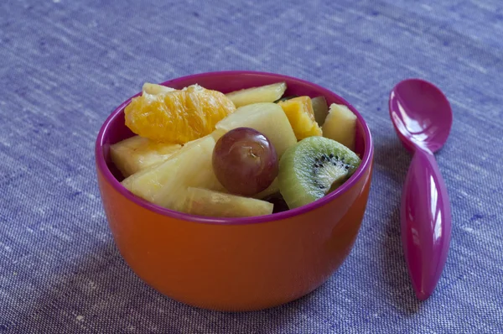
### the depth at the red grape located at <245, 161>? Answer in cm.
37.3

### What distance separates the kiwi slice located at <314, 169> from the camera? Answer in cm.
39.0

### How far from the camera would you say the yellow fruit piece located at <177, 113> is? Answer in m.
0.402

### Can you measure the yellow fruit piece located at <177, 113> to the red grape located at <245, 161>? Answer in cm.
4.5

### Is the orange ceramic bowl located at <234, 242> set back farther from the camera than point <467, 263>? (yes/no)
no

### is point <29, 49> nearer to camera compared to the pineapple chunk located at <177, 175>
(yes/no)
no

